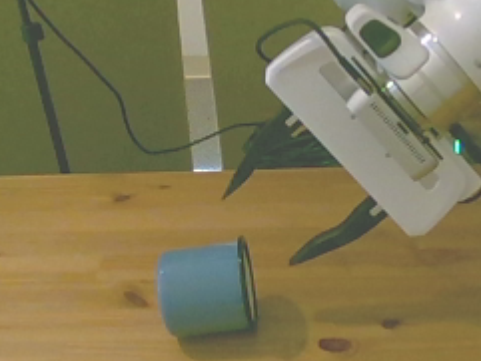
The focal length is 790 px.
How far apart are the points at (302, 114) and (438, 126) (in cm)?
11.2
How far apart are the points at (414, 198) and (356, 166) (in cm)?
5.8
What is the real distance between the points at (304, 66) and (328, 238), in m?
0.153
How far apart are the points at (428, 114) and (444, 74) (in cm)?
3.4
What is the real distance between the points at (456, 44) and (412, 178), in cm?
11.9
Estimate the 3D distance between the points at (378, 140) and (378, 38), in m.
0.086
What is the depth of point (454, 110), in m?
0.634
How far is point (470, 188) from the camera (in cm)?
68.8
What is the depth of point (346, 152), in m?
0.665
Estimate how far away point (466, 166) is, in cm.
67.1
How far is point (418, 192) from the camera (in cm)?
67.6
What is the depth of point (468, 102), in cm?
63.4
